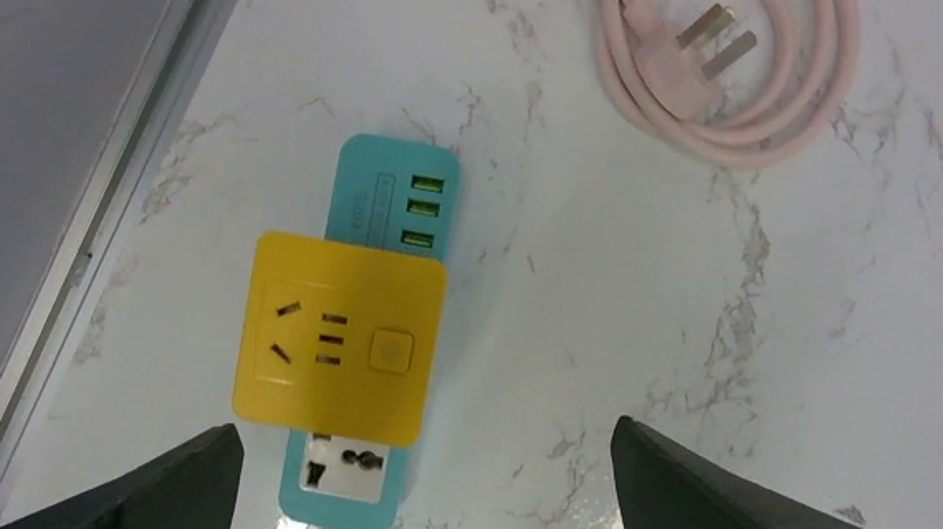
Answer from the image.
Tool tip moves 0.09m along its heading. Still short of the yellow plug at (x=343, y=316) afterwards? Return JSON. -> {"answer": false}
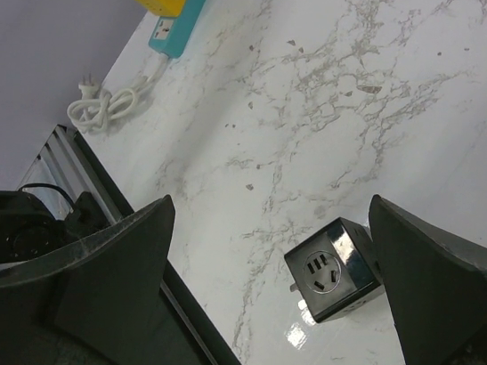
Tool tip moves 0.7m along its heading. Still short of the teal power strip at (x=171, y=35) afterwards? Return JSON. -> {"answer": false}
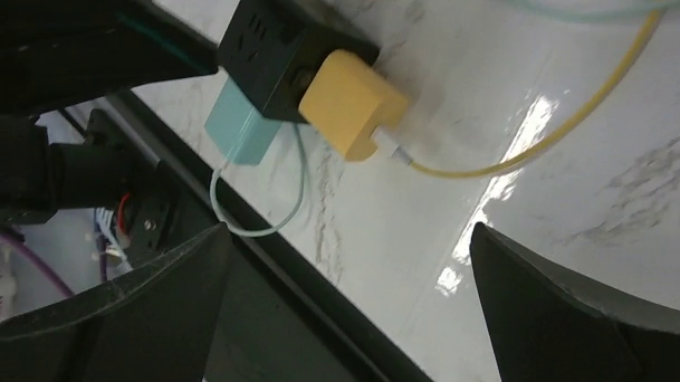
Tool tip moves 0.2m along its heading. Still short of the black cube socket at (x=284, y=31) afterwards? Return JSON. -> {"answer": false}
